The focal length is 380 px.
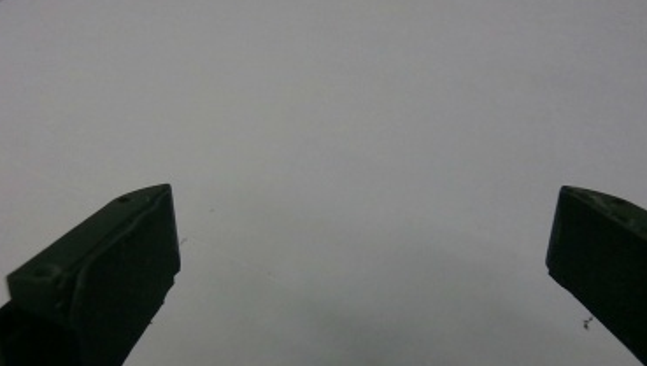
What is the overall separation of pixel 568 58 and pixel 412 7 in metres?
0.110

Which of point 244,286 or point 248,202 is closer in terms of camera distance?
point 244,286

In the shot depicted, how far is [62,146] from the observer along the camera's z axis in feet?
0.671

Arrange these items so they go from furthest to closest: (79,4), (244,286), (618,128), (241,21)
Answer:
(79,4)
(241,21)
(618,128)
(244,286)

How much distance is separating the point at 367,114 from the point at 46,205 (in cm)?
16.5

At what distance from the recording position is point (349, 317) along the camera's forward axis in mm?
144

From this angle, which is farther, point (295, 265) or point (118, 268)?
point (295, 265)

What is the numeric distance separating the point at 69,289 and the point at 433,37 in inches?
9.87

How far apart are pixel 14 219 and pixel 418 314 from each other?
18.4 centimetres

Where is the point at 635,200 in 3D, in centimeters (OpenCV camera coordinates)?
(14.0, 0.8, 16.8)

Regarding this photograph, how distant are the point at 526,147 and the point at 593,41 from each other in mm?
116

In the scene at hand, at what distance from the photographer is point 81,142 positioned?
0.205 meters

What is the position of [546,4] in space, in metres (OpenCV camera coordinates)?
(0.162, -0.130, 0.270)

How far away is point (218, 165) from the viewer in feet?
0.627

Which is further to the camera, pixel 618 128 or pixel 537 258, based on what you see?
pixel 618 128

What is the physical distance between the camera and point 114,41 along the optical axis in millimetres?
264

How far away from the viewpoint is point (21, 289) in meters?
0.055

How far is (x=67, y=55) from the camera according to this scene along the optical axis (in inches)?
10.09

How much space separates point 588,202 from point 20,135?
0.261 m

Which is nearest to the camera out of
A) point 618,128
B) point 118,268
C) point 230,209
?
point 118,268

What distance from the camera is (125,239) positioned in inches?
2.67

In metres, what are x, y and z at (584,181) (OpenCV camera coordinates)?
(0.122, -0.001, 0.176)

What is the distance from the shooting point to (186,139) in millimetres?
204
